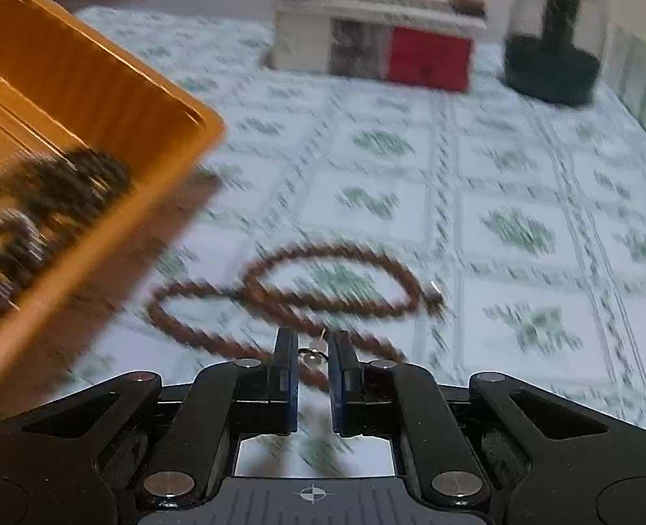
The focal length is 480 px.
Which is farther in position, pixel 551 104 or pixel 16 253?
pixel 551 104

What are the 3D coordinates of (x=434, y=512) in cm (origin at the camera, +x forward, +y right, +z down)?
(5.4, 1.4, 3.1)

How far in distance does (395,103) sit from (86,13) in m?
0.584

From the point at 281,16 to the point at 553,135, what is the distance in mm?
308

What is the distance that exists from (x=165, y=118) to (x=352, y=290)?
0.160m

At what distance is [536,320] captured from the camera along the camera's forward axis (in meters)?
0.239

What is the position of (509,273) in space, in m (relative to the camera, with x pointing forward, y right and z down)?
(0.269, 0.108, 0.007)

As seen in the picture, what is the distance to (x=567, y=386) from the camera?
8.10 inches

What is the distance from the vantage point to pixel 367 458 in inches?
7.02

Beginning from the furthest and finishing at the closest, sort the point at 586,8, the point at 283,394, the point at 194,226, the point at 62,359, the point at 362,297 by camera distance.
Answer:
the point at 586,8 > the point at 194,226 > the point at 362,297 > the point at 62,359 > the point at 283,394

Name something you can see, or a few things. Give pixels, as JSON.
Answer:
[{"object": "brown necklace", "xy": [333, 269]}, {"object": "small silvery trinket", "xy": [311, 357]}]

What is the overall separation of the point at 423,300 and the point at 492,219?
3.81 inches

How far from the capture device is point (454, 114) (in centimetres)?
43.2

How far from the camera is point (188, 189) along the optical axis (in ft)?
1.019

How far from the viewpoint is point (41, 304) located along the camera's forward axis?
0.548 feet

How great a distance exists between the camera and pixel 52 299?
0.171 meters

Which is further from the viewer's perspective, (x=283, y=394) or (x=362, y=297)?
(x=362, y=297)

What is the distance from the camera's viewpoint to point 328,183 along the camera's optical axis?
1.079ft
